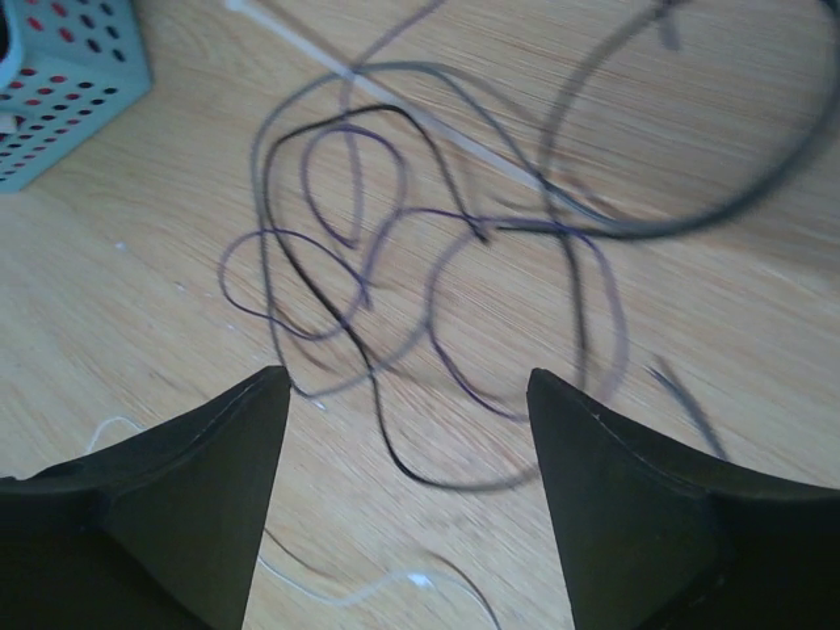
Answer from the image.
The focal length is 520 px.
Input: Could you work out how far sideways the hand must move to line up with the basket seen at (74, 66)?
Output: Left 7.6 inches.
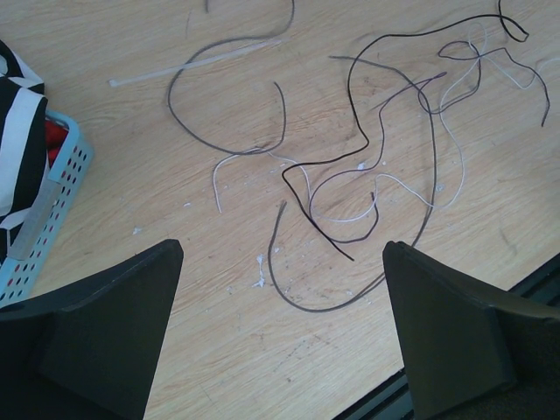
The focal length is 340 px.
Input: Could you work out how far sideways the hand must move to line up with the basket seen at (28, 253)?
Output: Left 9.4 inches.
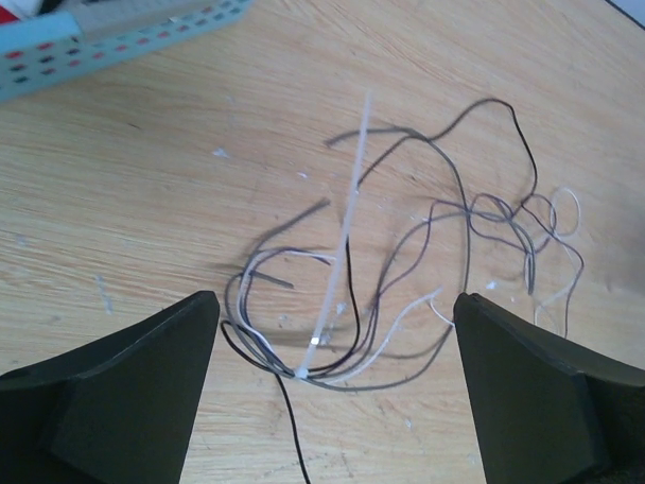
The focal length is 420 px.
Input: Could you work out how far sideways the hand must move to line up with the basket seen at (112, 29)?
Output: Left 4.1 inches.
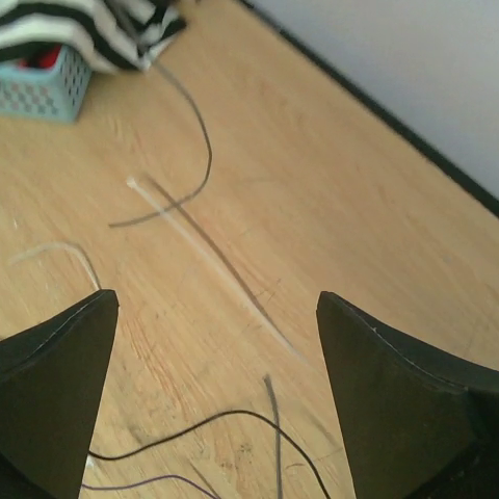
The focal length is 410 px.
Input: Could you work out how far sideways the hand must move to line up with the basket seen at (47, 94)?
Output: Left 7.0 inches.
